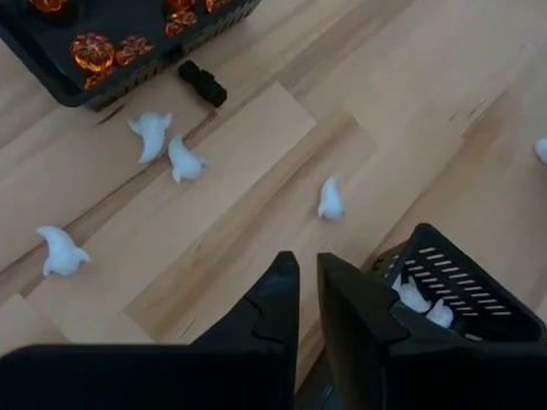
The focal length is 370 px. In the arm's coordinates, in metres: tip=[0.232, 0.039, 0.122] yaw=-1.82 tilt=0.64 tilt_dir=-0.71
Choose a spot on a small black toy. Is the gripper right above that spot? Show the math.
Small black toy: at (193, 74)
Going straight down, the gripper lands at: (232, 281)
Gap right in the picture ≈ -0.032 m
Gap up in the picture ≈ 0.129 m
Picture right, in the arm's axes = (cos(yaw), sin(yaw)) = (cos(-1.82), sin(-1.82)) = (-0.247, -0.969)
Picture up, in the arm's axes = (-sin(yaw), cos(yaw)) = (0.969, -0.247)
Move = gap right × picture right + gap up × picture up = -0.032 × (-0.247, -0.969) + 0.129 × (0.969, -0.247) = (0.133, -0.001) m
New position = tip + move = (0.232, 0.039) + (0.133, -0.001) = (0.365, 0.038) m
Length of the move = √(0.133² + (-0.001)²) = 0.133 m
Lined up (within 0.02 m)? 0.133 ≥ 0.02, so no
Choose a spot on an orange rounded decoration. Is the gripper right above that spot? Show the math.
Orange rounded decoration: at (91, 47)
Going straight down, the gripper lands at: (232, 281)
Gap right in the picture ≈ -0.091 m
Gap up in the picture ≈ 0.136 m
Picture right, in the arm's axes = (cos(yaw), sin(yaw)) = (cos(-1.82), sin(-1.82)) = (-0.247, -0.969)
Picture up, in the arm's axes = (-sin(yaw), cos(yaw)) = (0.969, -0.247)
Move = gap right × picture right + gap up × picture up = -0.091 × (-0.247, -0.969) + 0.136 × (0.969, -0.247) = (0.154, 0.055) m
New position = tip + move = (0.232, 0.039) + (0.154, 0.055) = (0.386, 0.094) m
Length of the move = √(0.154² + 0.055²) = 0.164 m
Lined up (within 0.02 m)? 0.164 ≥ 0.02, so no
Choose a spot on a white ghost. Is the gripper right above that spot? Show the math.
White ghost: at (66, 255)
Going straight down, the gripper lands at: (232, 281)
Gap right in the picture ≈ -0.093 m
Gap up in the picture ≈ 0.013 m
Picture right, in the arm's axes = (cos(yaw), sin(yaw)) = (cos(-1.82), sin(-1.82)) = (-0.247, -0.969)
Picture up, in the arm's axes = (-sin(yaw), cos(yaw)) = (0.969, -0.247)
Move = gap right × picture right + gap up × picture up = -0.093 × (-0.247, -0.969) + 0.013 × (0.969, -0.247) = (0.036, 0.087) m
New position = tip + move = (0.232, 0.039) + (0.036, 0.087) = (0.268, 0.126) m
Length of the move = √(0.036² + 0.087²) = 0.094 m
Lined up (within 0.02 m)? 0.094 ≥ 0.02, so no
